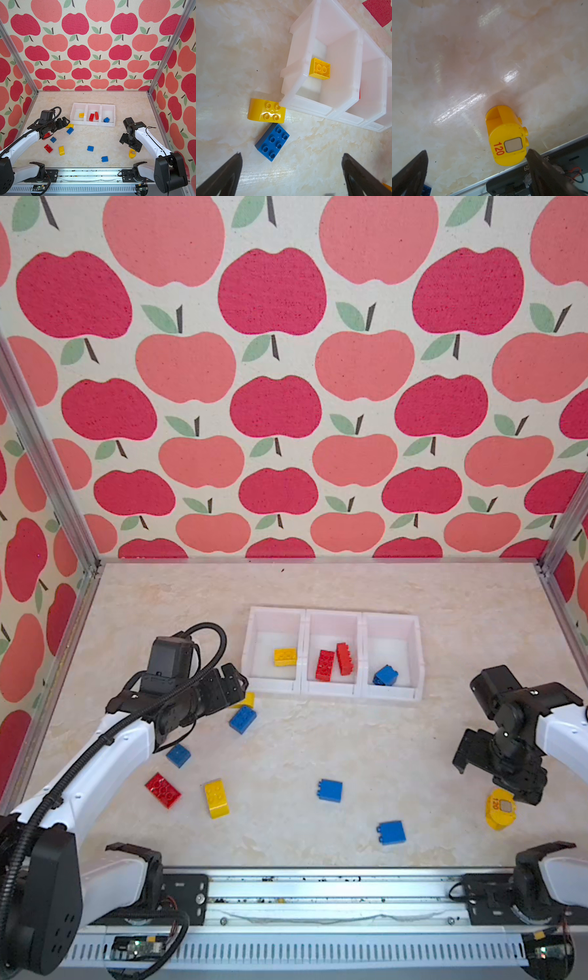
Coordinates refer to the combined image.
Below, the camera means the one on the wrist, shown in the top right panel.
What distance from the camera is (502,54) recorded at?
4.37 inches

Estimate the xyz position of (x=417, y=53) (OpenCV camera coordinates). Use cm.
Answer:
(-6.9, -4.0, 9.6)

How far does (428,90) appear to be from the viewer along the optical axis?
0.375 feet

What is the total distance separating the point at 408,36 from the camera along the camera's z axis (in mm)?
89

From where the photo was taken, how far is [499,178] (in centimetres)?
19.6

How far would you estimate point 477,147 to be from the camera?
165 millimetres

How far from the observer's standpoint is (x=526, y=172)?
0.19 m

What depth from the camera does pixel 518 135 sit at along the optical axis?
12.0 cm

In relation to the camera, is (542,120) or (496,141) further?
(542,120)

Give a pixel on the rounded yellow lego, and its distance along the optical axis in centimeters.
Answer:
(506, 135), 11.8 centimeters

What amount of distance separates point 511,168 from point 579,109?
13.4 centimetres

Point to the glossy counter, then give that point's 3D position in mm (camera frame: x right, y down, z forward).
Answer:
[466,101], at (-28, 4, 128)

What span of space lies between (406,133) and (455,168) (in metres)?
0.10

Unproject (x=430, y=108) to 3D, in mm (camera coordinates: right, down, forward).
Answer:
(-72, 11, 124)

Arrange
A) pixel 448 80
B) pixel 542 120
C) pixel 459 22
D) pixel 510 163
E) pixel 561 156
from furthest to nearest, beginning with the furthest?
1. pixel 561 156
2. pixel 542 120
3. pixel 510 163
4. pixel 448 80
5. pixel 459 22

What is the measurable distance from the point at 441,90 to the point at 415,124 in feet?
0.19

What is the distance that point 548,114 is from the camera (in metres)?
0.16

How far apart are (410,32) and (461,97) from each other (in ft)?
0.25

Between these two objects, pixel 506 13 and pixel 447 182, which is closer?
pixel 506 13
